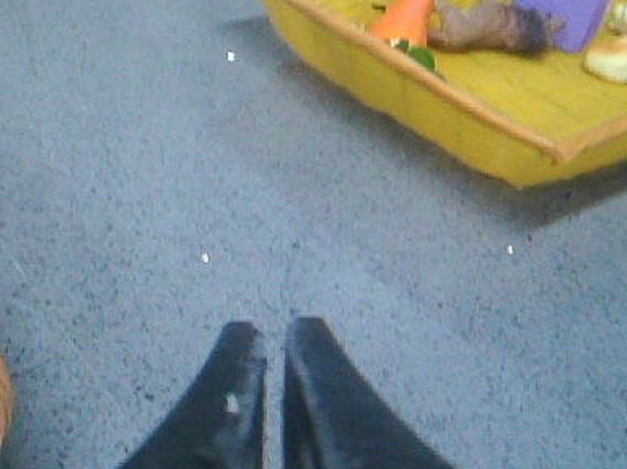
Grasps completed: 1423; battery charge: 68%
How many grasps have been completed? 1423 grasps have been completed.
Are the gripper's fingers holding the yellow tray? No, the fingers aren't touching the tray.
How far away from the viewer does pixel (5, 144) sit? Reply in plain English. Somewhere near 43.2 cm.
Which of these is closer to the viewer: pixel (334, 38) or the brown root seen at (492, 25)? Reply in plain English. That would be pixel (334, 38).
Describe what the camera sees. The view is of a bluish-grey speckled surface, with dark gripper fingers at the bottom. In the upper right is a yellow tray with several objects in it, including an orange cone-like item with green at one end, a knobbly brown piece and something purple. A sliver of something orange-brown shows at the left edge.
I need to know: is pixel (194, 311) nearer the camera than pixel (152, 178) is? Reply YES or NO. YES
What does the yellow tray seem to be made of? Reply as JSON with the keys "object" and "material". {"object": "yellow tray", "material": "probably plastic"}
